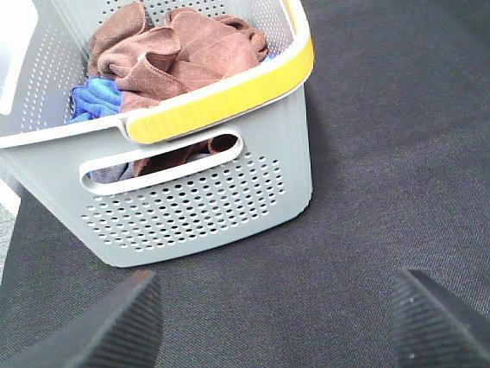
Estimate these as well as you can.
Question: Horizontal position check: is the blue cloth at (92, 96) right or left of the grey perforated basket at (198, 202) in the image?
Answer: Left.

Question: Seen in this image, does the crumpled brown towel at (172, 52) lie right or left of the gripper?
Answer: Left.

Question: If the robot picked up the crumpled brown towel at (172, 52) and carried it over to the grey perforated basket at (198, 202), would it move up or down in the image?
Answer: Down.

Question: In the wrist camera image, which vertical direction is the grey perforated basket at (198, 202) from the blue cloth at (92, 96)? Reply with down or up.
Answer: Down.

